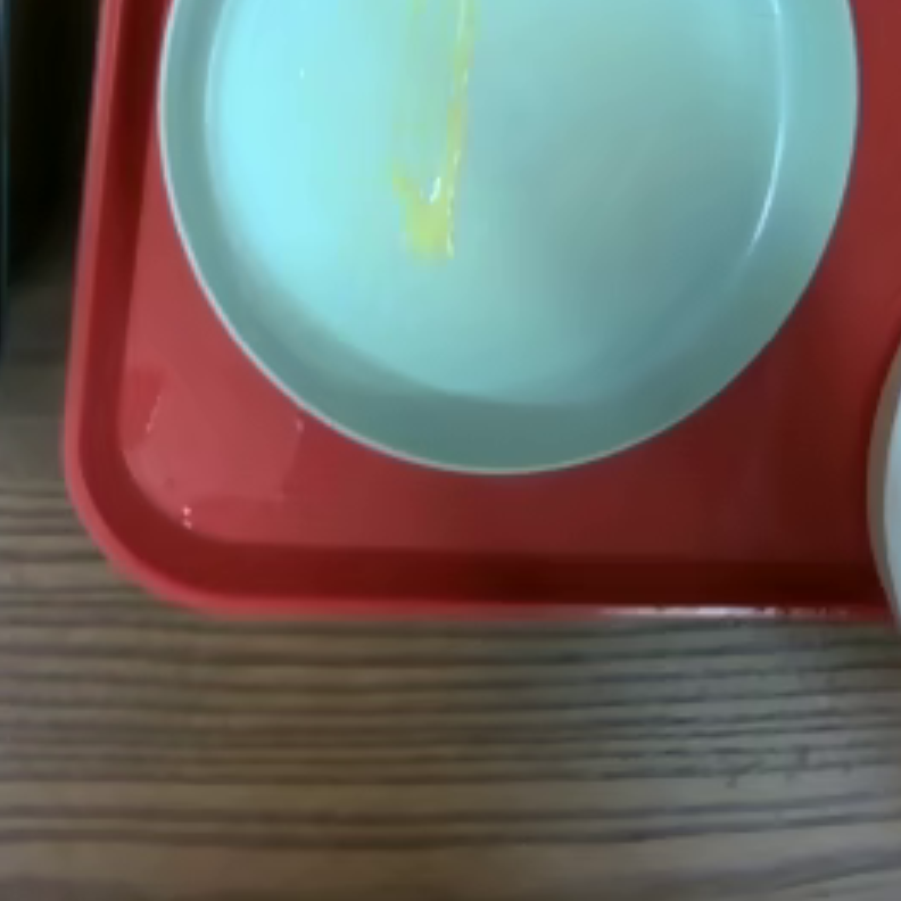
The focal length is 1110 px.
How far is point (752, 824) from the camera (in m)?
0.37
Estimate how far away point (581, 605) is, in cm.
32.0
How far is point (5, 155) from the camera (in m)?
0.24
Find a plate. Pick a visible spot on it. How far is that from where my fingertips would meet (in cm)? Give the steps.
Where the fingertips would meet: at (440, 695), depth ~ 9.5 cm
Plate: at (510, 56), depth ~ 29.0 cm
Ahead = object depth - fingertip depth = 29.0 - 9.5 = 19.5 cm
Right of the fingertips ~ 1.6 cm
Down from the fingertips ~ -9.8 cm
Total distance = sqrt(ahead**2 + right**2 + down**2) = sqrt(19.5**2 + 1.6**2 + (-9.8)**2) = 21.9 cm
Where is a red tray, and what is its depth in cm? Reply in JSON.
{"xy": [254, 517], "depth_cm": 29.9}
